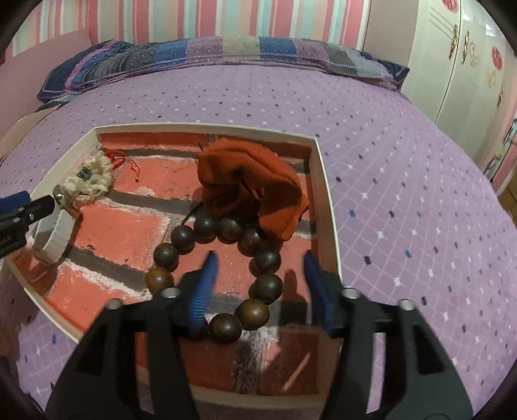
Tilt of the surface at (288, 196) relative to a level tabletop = 86°
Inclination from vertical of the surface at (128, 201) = 88°
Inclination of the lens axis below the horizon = 50°
